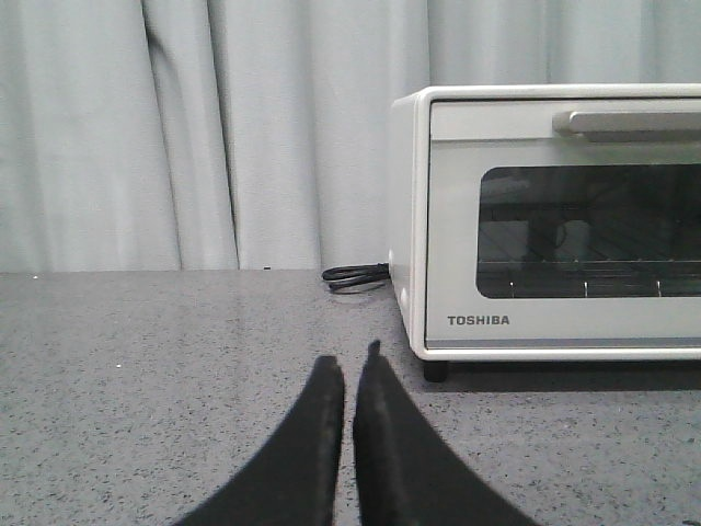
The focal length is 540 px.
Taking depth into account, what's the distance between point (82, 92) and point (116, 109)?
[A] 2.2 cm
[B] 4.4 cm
B
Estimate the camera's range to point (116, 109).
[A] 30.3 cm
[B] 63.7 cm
B
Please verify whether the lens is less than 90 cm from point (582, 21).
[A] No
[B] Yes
B
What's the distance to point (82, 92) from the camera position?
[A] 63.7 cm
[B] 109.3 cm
A
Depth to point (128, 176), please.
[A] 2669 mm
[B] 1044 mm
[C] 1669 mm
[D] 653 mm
D
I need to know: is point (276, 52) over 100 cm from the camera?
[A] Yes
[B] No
B
